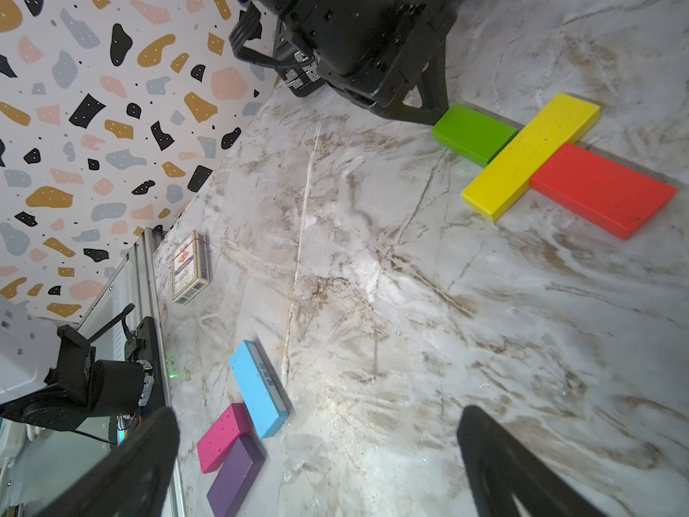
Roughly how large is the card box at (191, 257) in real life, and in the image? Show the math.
Real span ~ 9.6 cm
Endpoints: (190, 298), (192, 231)
Span in pixels = sqrt((192 - 190)**2 + (298 - 231)**2) = 67 px
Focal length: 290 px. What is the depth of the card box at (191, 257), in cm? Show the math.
Depth = focal length * real span / span in pixels = 290 * 9.6 / 67 = 41.6 cm
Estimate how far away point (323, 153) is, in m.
0.349
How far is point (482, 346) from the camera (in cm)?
19.3
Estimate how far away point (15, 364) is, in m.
0.272
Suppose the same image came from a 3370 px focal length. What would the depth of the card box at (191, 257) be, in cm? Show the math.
Depth = focal length * real span / span in pixels = 3370 * 9.6 / 67 = 482.9 cm
